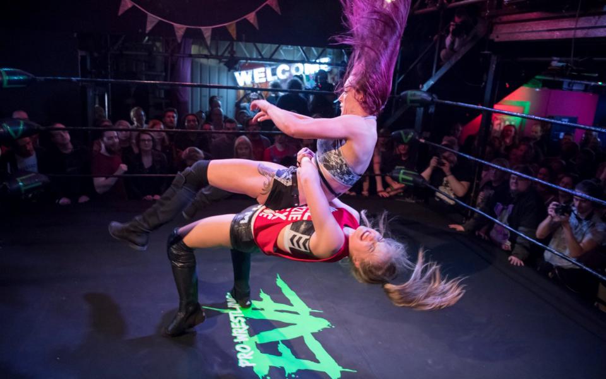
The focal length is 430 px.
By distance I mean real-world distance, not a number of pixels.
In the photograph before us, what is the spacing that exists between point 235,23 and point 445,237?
2653mm

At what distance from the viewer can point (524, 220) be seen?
2.72m

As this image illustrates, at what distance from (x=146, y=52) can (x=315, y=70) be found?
4222mm

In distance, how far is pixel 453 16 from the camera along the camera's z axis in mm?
3957

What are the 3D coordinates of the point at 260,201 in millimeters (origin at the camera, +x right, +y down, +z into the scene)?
(-168, 46, 1696)

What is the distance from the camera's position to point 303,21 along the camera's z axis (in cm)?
413

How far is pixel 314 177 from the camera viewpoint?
143cm

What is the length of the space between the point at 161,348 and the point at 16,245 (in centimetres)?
128

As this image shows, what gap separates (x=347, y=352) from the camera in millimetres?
1649

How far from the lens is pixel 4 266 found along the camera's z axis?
210 centimetres

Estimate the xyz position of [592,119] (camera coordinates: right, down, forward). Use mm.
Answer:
(5025, -1211, 7477)

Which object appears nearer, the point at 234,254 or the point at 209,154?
the point at 234,254

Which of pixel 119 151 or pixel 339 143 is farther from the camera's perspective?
pixel 119 151

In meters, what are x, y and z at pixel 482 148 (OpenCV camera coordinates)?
(1.29, -0.30, 3.09)

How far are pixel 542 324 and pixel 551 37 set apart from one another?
1819 millimetres

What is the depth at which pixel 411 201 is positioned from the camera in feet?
12.0

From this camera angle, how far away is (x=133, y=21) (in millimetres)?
3770

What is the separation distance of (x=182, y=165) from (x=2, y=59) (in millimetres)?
1828

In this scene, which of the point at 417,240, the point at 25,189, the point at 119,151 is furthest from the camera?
the point at 119,151

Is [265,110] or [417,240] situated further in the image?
[417,240]

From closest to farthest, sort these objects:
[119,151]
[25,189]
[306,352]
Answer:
[306,352] → [25,189] → [119,151]

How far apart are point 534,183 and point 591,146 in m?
2.94

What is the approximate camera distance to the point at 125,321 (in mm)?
1736
